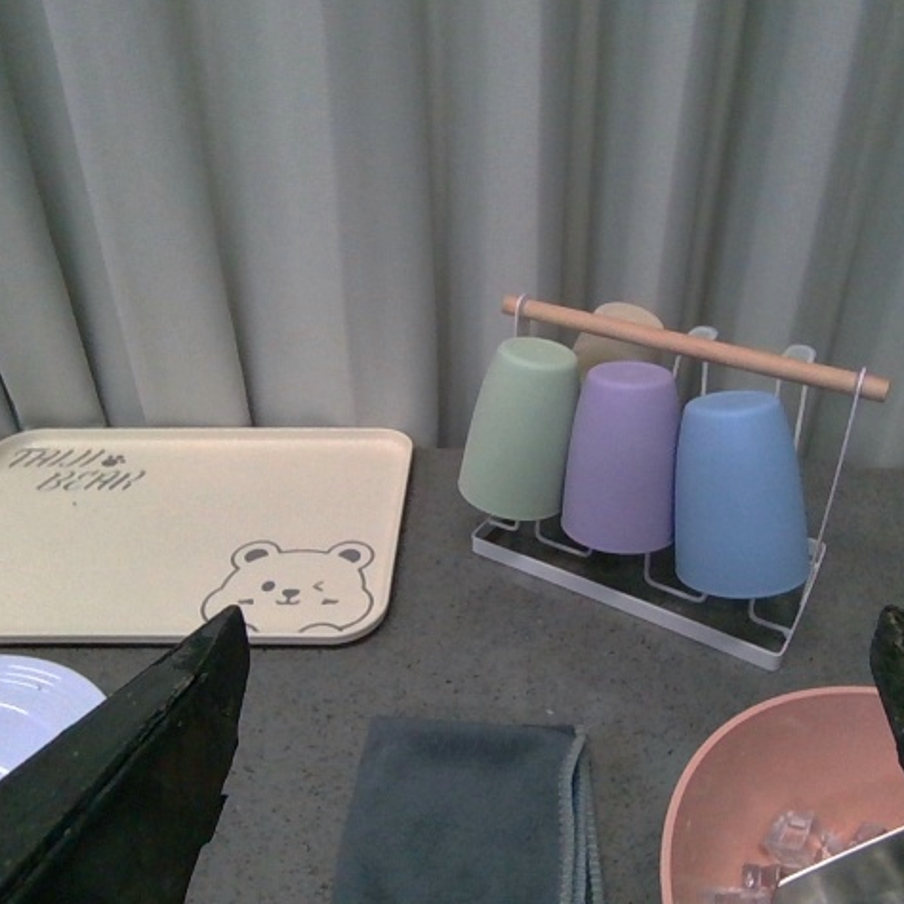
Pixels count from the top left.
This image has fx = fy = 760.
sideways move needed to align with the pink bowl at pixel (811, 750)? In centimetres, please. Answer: 14cm to the right
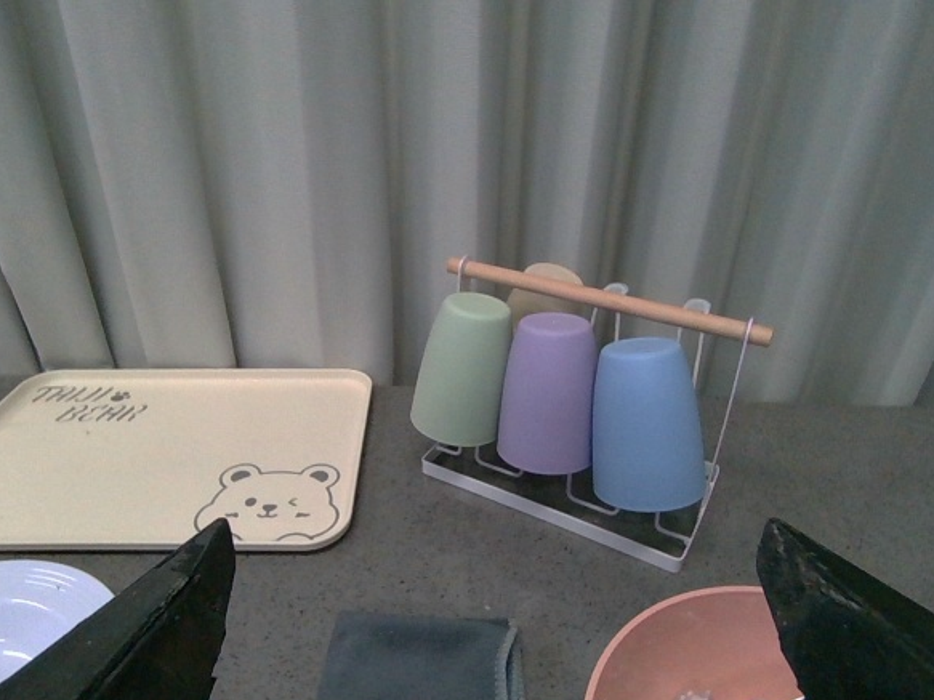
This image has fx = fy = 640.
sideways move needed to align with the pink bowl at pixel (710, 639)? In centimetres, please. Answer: 14cm to the right
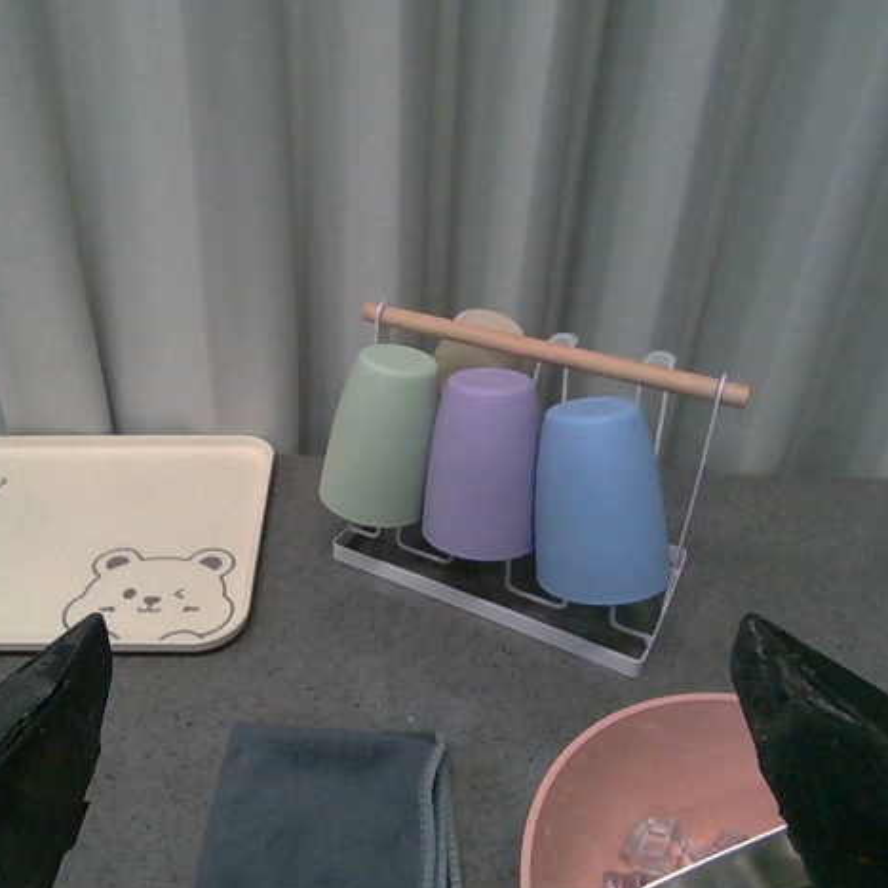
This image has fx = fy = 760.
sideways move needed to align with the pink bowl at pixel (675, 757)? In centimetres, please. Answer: 14cm to the right
